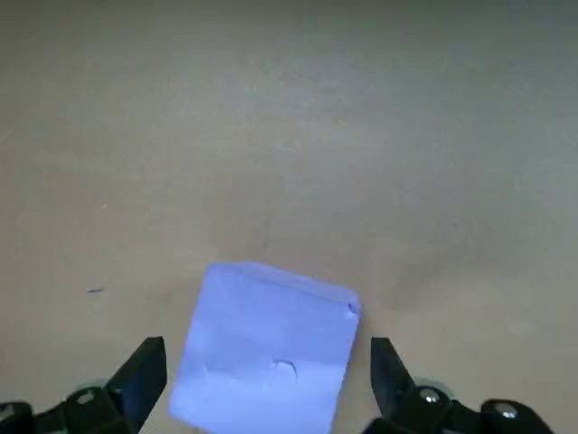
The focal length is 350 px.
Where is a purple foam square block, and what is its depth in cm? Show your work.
Pixel: (272, 332)
Edge pixels: (188, 335), (342, 377)
Size in the image = sqrt((342 - 188)^2 + (377 - 335)^2) = 160 px
Real size ≈ 6.0 cm
Depth = focal length * real size / size in the image = 350 * 6.0 / 160 = 13.1 cm
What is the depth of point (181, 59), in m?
0.213
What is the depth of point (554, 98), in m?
0.181
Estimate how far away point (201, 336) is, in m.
0.134
